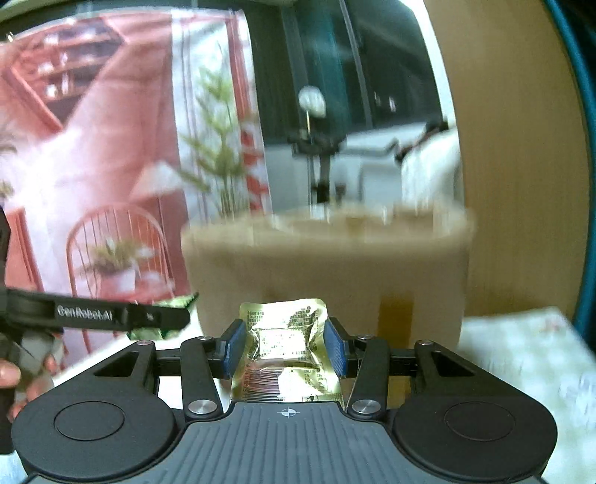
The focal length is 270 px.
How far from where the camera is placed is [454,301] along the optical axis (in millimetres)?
202

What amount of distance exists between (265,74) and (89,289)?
68.03 inches

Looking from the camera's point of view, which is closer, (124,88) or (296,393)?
(296,393)

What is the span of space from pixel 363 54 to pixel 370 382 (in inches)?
73.02

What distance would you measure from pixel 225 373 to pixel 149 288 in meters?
1.06

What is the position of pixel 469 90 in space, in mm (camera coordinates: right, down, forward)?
(395, -367, 423)

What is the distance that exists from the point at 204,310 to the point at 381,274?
218 millimetres

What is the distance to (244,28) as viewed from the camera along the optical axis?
1019mm

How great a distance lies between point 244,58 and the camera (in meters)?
1.06

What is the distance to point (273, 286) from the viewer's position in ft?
0.88

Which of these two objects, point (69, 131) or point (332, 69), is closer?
point (69, 131)

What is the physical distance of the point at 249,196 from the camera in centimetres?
120.1

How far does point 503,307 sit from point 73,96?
1.51 metres

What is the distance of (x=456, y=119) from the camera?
47.7 cm

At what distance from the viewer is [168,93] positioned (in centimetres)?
91.0

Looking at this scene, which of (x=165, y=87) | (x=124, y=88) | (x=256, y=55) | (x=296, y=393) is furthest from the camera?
(x=256, y=55)

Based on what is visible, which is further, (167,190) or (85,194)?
(167,190)

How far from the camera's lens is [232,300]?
0.30 m

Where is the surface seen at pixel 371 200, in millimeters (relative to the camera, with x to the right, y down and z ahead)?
(462, -329, 1460)

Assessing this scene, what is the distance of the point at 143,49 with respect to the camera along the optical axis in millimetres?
794

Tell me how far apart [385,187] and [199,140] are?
931 mm

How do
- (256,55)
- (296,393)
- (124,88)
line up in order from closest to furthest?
(296,393) < (124,88) < (256,55)

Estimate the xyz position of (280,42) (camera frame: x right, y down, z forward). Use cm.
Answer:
(-4.5, -165.3, 164.6)
